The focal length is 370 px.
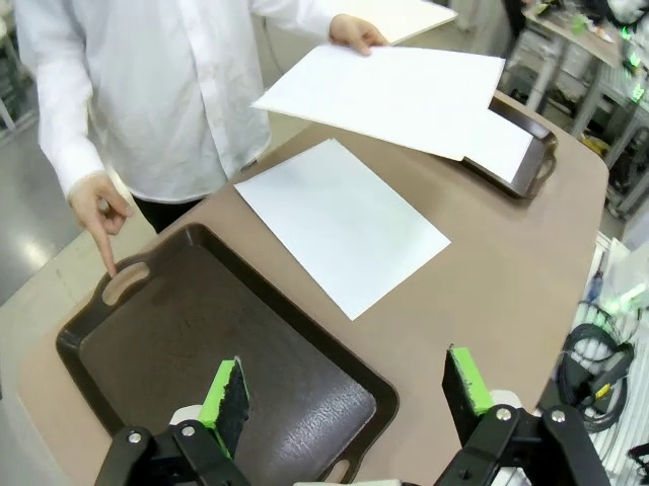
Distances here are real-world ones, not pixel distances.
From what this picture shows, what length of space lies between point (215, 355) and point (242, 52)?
0.492m

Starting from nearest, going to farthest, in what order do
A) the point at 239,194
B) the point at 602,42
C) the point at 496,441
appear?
the point at 496,441
the point at 239,194
the point at 602,42

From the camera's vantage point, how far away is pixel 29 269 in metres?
1.331

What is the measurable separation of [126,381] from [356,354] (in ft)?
0.995

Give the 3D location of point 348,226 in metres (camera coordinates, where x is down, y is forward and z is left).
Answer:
(-0.034, 0.567, -0.037)

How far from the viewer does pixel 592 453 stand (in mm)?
67

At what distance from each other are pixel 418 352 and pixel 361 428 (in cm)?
12.8

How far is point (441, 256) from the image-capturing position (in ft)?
1.805

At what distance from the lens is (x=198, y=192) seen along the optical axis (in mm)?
703

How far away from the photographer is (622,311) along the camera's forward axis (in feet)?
2.168

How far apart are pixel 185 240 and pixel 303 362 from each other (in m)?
0.248

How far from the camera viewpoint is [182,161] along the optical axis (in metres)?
0.619

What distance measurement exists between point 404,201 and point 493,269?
0.612 feet

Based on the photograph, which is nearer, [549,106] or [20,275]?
[20,275]

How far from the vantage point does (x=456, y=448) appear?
0.396 m

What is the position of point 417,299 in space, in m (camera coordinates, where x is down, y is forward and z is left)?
(0.073, 0.508, -0.132)

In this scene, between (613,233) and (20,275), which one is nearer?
(20,275)

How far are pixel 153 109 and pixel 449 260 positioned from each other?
0.523m

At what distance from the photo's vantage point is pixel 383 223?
576mm

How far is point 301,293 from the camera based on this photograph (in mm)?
498

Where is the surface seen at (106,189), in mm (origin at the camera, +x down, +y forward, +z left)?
(-74, 403, 275)

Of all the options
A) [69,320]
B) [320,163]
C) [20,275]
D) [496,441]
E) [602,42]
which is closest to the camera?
[496,441]

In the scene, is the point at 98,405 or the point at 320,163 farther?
the point at 320,163
